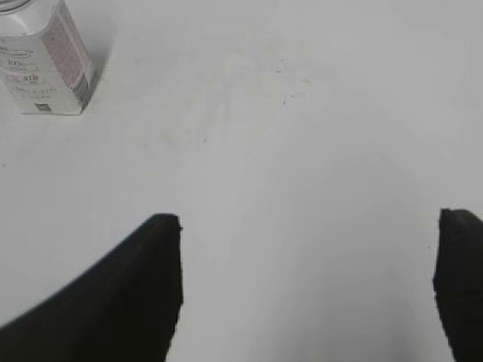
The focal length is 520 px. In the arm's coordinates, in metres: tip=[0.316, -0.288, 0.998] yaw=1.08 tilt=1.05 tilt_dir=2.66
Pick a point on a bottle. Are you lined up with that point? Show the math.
Bottle: pixel (38, 50)
Going straight down, the gripper lands: below the image
Error right in the image ≈ -0.196 m
Error up in the image ≈ 0.235 m
Image right, in the arm's axes = (cos(yaw), sin(yaw)) = (cos(1.08), sin(1.08)) = (0.471, 0.882)
Image up, in the arm's axes = (-sin(yaw), cos(yaw)) = (-0.882, 0.471)
Move = error right × image right + error up × image up = -0.196 × (0.471, 0.882) + 0.235 × (-0.882, 0.471) = (-0.300, -0.062) m
Goal = tip + move = (0.316, -0.288) + (-0.300, -0.062) = (0.016, -0.350) m
Distance to move = √((-0.300)² + (-0.062)²) = 0.306 m
Lined up (within 0.02 m)? 0.306 ≥ 0.02, so no
